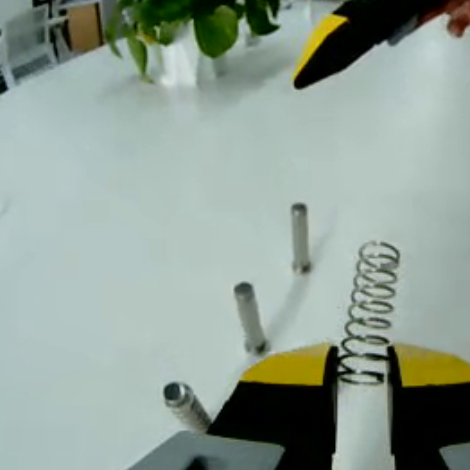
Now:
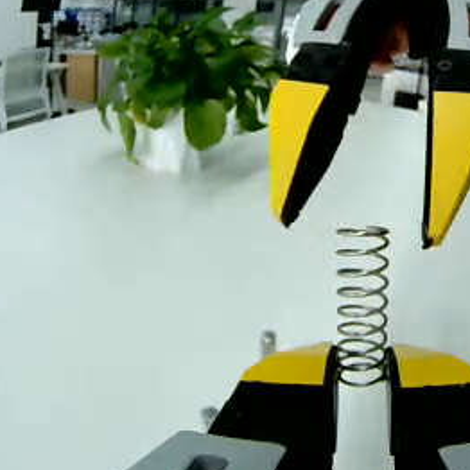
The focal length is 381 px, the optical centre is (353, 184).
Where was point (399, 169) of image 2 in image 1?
[416, 63]
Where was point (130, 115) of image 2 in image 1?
[139, 38]
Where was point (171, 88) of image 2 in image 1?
[178, 1]
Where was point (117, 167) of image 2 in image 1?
[132, 90]
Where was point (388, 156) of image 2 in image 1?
[404, 53]
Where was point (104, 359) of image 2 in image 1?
[133, 268]
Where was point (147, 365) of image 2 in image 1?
[177, 266]
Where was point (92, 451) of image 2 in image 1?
[125, 363]
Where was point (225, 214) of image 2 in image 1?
[244, 116]
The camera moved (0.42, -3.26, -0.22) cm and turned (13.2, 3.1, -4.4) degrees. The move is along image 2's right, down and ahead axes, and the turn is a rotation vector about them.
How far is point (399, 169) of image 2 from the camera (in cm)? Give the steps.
Match in image 1: (416, 63)
Lens distortion: too large to triangulate
Depth ≈ 87.5 cm
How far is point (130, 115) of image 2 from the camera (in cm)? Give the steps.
Match in image 1: (139, 38)
Lens distortion: too large to triangulate
Depth ≈ 59.5 cm
